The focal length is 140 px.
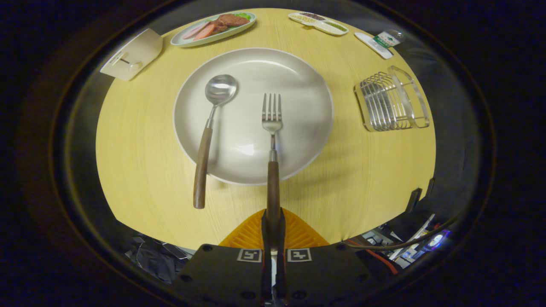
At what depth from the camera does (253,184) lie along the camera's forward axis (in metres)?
0.163

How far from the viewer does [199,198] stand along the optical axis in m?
0.132

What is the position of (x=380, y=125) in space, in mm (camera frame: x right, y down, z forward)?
(155, -57, 161)

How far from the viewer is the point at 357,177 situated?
0.676 feet

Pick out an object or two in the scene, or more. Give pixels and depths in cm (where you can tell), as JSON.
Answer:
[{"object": "steel fork", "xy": [271, 128], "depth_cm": 17.1}, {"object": "round pale-wood bench", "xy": [140, 170]}, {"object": "wooden-handled steel spoon", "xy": [204, 149], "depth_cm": 14.4}, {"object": "wire cutlery holder", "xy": [390, 102]}, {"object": "wide grey ceramic plate", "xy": [299, 85], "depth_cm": 17.3}]

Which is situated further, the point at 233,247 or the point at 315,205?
the point at 315,205

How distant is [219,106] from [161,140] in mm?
117

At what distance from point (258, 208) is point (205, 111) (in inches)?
6.98

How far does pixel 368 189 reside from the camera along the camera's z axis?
0.210 metres

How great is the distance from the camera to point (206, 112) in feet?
0.546

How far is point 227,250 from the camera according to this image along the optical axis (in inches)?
2.41

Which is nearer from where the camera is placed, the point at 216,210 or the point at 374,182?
the point at 216,210

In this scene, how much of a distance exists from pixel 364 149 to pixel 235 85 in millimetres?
232

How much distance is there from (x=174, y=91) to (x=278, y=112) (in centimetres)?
18.4

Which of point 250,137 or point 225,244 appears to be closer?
point 225,244

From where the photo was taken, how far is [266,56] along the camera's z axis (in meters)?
0.152

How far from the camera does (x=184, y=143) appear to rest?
15.2 cm

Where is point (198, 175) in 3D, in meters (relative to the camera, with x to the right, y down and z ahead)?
(-0.085, 0.021, 0.137)
